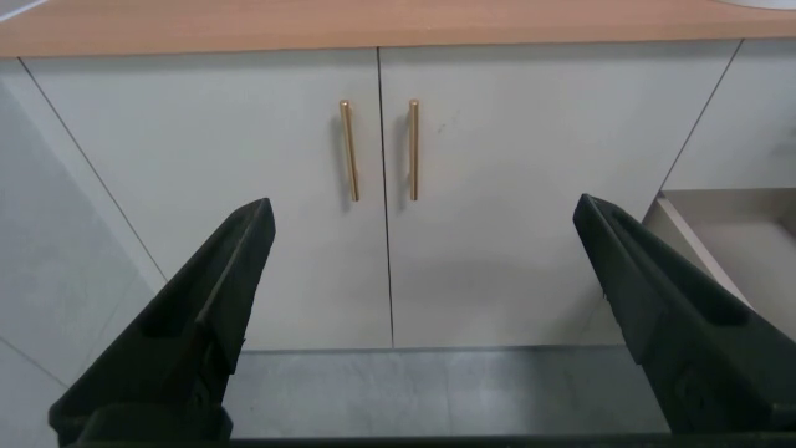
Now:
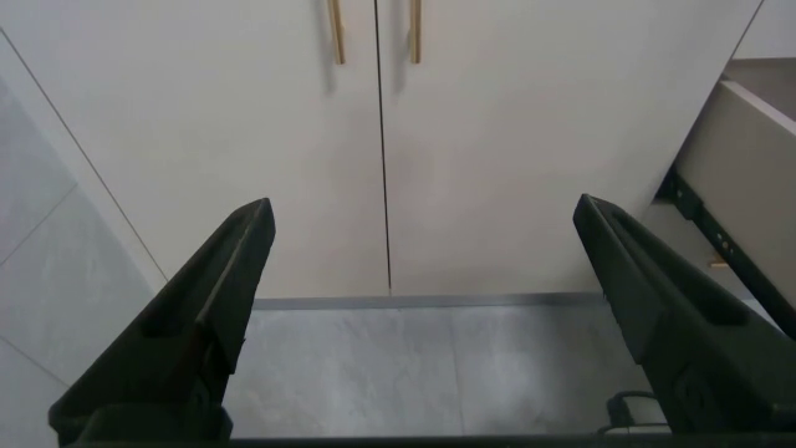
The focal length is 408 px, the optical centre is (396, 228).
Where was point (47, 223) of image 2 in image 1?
[119, 308]
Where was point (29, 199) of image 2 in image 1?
[107, 293]
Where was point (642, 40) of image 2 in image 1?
[592, 178]
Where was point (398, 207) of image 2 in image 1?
[400, 285]
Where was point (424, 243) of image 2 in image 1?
[422, 310]
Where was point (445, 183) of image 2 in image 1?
[439, 270]
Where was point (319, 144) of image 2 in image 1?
[336, 245]
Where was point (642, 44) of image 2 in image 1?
[593, 180]
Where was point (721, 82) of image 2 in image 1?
[660, 200]
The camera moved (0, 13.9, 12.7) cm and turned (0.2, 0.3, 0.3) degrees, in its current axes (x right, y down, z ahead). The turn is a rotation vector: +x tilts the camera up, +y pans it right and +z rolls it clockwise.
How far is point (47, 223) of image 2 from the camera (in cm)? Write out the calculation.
Same point in image 1: (119, 308)
Lens distortion: small
Without the rotation = (119, 308) rotated by (-0.2, -0.3, -0.3) degrees = (116, 311)
Disparity in y = 311 - 223 = 88 px
Pixels from centre = 311 - 228 = 83 px
Depth = (focal length * move down - pixels from centre * move ahead) / disparity = (408 * 13.9 - 83 * 12.7) / 88 = (5671.2 - 1054.1) / 88 = 4617.1 / 88 = 52.5 cm
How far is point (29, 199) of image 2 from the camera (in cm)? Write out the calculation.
Same point in image 1: (107, 293)
Lens distortion: small
Without the rotation = (107, 293) rotated by (-0.2, -0.3, -0.3) degrees = (104, 296)
Disparity in y = 296 - 199 = 97 px
Pixels from centre = 296 - 228 = 68 px
Depth = (focal length * move down - pixels from centre * move ahead) / disparity = (408 * 13.9 - 68 * 12.7) / 97 = (5671.2 - 863.6) / 97 = 4807.6 / 97 = 49.6 cm
